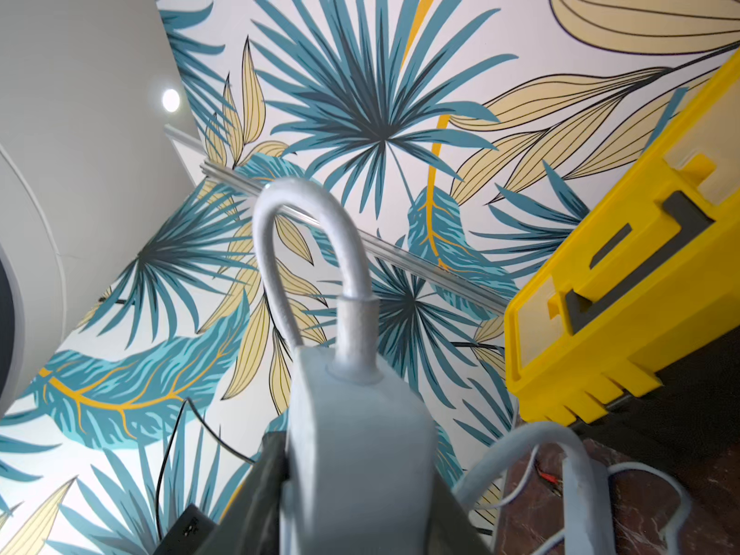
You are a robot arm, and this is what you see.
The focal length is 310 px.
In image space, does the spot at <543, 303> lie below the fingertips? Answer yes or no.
No.
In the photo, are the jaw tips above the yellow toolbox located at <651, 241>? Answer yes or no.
No.
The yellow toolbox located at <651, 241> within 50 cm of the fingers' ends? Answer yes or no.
Yes.
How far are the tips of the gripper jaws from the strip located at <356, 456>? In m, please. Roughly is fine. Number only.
0.04
